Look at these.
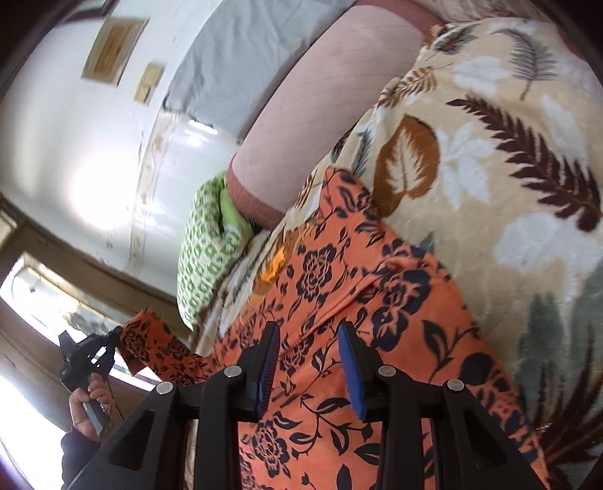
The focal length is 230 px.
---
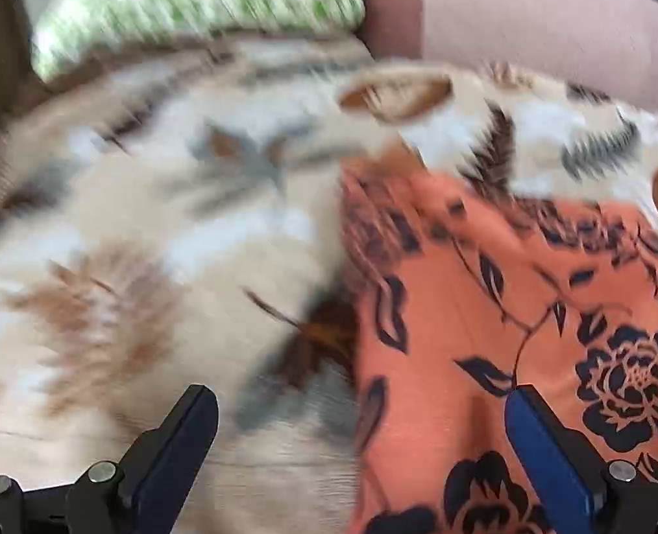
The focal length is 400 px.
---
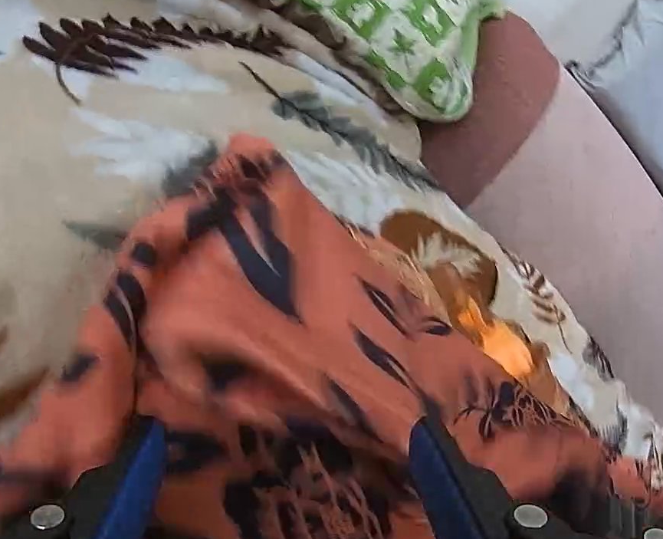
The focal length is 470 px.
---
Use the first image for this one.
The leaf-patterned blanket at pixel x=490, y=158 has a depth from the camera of 10.5 cm.
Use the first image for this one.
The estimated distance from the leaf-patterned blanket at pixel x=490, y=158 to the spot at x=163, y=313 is 140.3 cm.
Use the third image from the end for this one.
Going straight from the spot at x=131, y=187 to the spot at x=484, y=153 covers 122.6 cm.
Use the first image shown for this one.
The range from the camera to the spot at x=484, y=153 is 11.1 cm.
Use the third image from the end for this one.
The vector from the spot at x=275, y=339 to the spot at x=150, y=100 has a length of 99.5 cm.
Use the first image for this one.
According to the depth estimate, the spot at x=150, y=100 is 56.9 cm from the camera.
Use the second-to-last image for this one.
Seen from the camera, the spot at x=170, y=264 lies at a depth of 24.9 cm.
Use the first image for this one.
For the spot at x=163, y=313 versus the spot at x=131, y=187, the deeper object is the spot at x=163, y=313.
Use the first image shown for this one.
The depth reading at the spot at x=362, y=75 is 33.6 cm.
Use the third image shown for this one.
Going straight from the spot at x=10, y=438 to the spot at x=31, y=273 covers 6.2 cm.
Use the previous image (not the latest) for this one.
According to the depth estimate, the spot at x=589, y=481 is 5.9 cm from the camera.
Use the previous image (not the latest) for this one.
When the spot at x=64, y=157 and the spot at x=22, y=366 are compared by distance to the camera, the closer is the spot at x=22, y=366.
